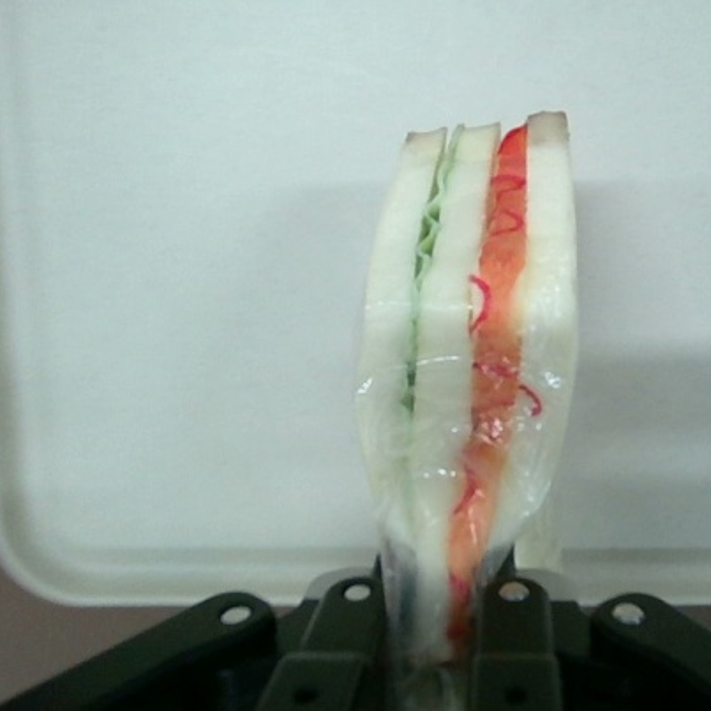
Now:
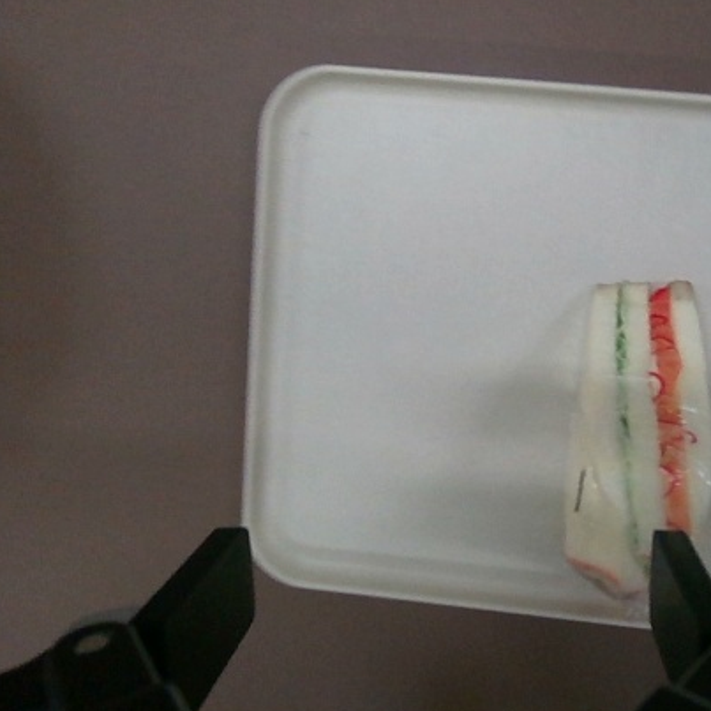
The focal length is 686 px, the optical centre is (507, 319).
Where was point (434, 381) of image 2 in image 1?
[237, 309]
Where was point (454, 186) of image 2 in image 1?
[232, 37]
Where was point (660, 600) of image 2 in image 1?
on the gripper
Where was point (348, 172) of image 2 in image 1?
[82, 27]
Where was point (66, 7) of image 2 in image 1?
out of view
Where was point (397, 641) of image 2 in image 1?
hidden
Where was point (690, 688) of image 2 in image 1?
on the gripper
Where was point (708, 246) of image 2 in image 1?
[581, 92]
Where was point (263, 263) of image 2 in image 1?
out of view
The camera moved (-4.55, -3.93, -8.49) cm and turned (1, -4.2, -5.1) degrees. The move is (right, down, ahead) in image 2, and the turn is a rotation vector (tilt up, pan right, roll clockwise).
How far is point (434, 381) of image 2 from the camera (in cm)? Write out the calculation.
Same point in image 1: (237, 309)
Lens distortion: small
With the camera's turn undone = (237, 309) rotated by (-1, 4.2, 5.1) degrees = (295, 300)
Shift in x = 295 - 434 = -139 px
Pixels from centre = 295 - 507 = -212 px
Depth = (focal length × move right - pixels from centre × move ahead) / shift = (686 × (-4.55) - (-212) × (-8.49)) / (-139) = (-3121.3 - 1799.88) / (-139) = -4921.18 / (-139) = 35.4 cm
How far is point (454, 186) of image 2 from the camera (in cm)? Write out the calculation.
Same point in image 1: (232, 37)
Lens distortion: small
With the camera's turn undone = (232, 37) rotated by (-1, 4.2, 5.1) degrees = (315, 37)
Shift in y = 37 - 186 = -149 px
Pixels from centre = 37 - 319 = -282 px
Depth = (focal length × move down - pixels from centre × move ahead) / shift = (686 × (-3.93) - (-282) × (-8.49)) / (-149) = (-2695.98 - 2394.18) / (-149) = -5090.16 / (-149) = 34.2 cm
